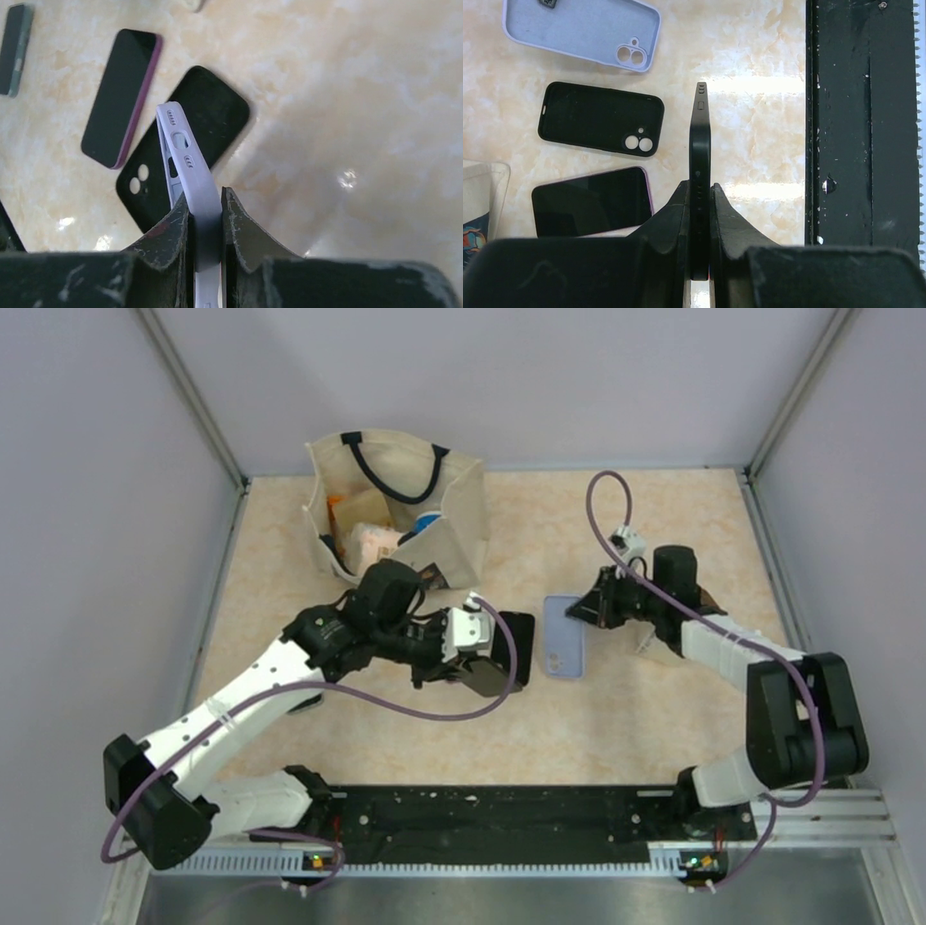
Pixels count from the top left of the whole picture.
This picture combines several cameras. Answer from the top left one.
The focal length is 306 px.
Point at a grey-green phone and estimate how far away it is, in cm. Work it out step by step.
Location: (13, 48)
Endpoints: (4, 94), (22, 3)
Span in pixels = sqrt((22 - 4)**2 + (94 - 3)**2) = 93 px
Physical span ~ 14.6 cm
Distance = focal length * physical span / span in pixels = 306 * 14.6 / 93 = 48.0 cm
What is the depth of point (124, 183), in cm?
30.9
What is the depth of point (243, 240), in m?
0.08
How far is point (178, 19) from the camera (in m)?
0.30
